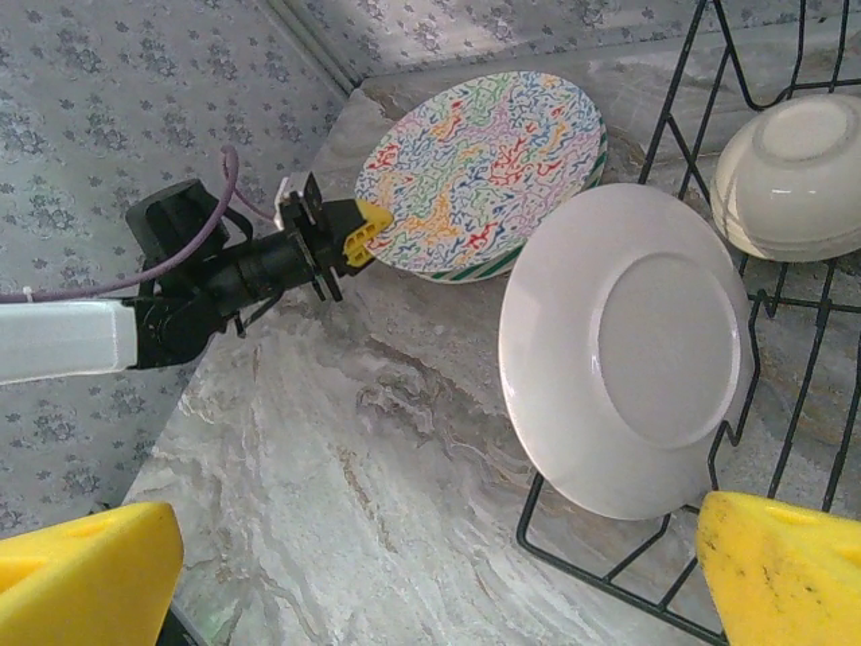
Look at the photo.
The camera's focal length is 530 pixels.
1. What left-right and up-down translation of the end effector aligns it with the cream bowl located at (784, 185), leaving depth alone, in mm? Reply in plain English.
You point straight at the cream bowl located at (784, 185) after moving 215 millimeters right and 13 millimeters up.
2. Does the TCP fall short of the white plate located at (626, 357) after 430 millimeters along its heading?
No
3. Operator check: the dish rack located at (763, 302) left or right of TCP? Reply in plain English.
In the photo, the dish rack located at (763, 302) is found to the right of the gripper.
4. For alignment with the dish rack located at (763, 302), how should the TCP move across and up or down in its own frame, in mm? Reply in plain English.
In the end effector's frame, pointing the fingers straight at the dish rack located at (763, 302) calls for a shift of 234 millimeters right and 71 millimeters down.
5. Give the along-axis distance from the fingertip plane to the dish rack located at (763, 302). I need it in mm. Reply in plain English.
Measured along the approach axis, the fingertips are short of the dish rack located at (763, 302) by 269 millimeters.
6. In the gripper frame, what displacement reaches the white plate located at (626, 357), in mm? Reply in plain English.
The hand-frame displacement from the fingertips to the white plate located at (626, 357) is 105 millimeters right, 65 millimeters down and 179 millimeters forward.
